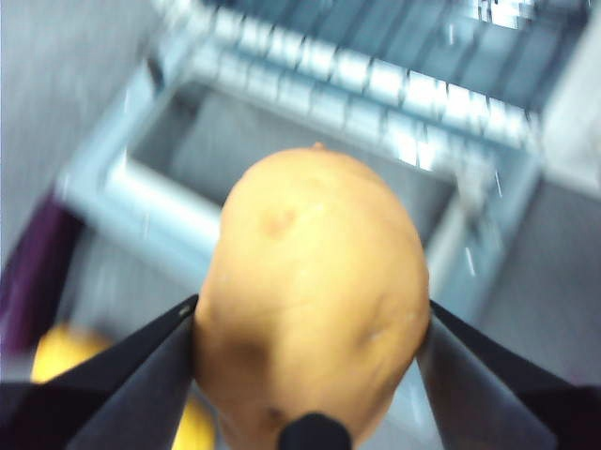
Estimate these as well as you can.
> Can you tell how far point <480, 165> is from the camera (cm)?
around 30 cm
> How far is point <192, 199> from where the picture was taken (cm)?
around 34 cm
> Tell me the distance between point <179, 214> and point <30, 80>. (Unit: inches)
around 10 in
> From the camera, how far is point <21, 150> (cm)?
around 39 cm
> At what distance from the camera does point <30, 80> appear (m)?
around 0.42 m
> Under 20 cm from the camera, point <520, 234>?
no
